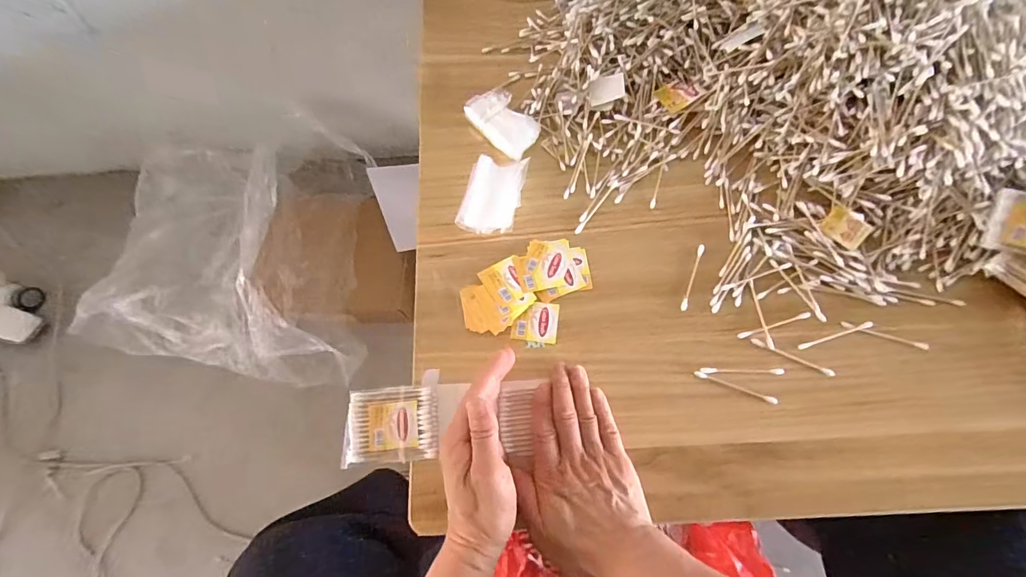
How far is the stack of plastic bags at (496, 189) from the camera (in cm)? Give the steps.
Edges: (509, 162), (485, 234)
Real size: about 8.1 cm
Size in pixels = sqrt((509 - 485)^2 + (234 - 162)^2) = 76 px
Focal length: about 450 px
Distance = focal length * real size / size in pixels = 450 * 8.1 / 76 = 48.0 cm
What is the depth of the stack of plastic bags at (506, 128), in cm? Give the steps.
Edges: (475, 95), (528, 149)
Real size: about 8.4 cm
Size in pixels = sqrt((528 - 475)^2 + (149 - 95)^2) = 76 px
Distance = focal length * real size / size in pixels = 450 * 8.4 / 76 = 49.7 cm
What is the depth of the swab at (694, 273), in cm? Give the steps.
Edges: (702, 243), (682, 312)
Real size: about 7.1 cm
Size in pixels = sqrt((702 - 682)^2 + (312 - 243)^2) = 72 px
Distance = focal length * real size / size in pixels = 450 * 7.1 / 72 = 44.4 cm
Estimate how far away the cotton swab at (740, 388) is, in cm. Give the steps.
Edges: (693, 372), (779, 403)
Real size: about 8.3 cm
Size in pixels = sqrt((779 - 693)^2 + (403 - 372)^2) = 91 px
Distance = focal length * real size / size in pixels = 450 * 8.3 / 91 = 41.0 cm
